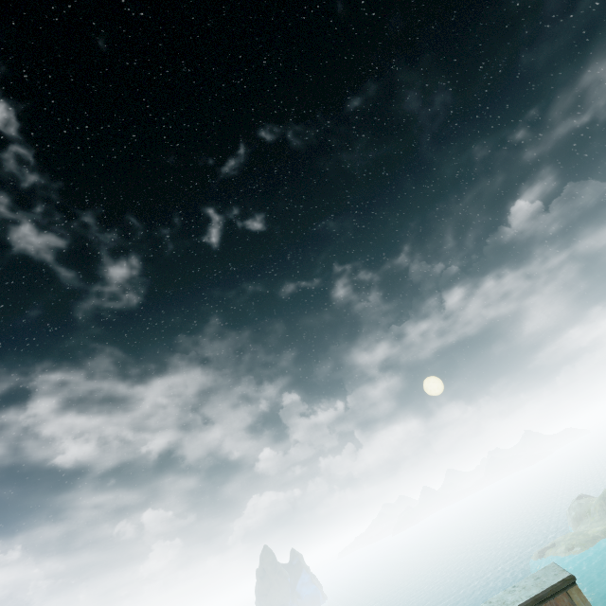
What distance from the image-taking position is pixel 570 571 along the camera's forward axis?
60688mm

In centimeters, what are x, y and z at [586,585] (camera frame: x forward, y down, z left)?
(5675, 5294, -5311)

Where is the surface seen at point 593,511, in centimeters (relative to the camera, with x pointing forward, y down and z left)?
(7656, 5276, -7333)

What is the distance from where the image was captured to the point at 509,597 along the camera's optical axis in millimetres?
5633

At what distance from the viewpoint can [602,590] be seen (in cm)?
5300

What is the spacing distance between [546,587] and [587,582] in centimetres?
8589

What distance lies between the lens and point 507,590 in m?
5.83

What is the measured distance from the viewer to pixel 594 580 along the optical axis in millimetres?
56625

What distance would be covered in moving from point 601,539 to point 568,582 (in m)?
95.6

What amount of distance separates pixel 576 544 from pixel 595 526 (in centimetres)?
1053

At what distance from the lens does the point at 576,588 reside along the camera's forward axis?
541cm

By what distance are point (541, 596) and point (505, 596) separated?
0.64 metres

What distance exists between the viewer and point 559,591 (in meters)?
5.40

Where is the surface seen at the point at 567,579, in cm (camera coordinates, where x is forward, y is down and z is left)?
(544, 495, -475)

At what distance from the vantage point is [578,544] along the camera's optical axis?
66.1m

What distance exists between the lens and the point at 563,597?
536 centimetres
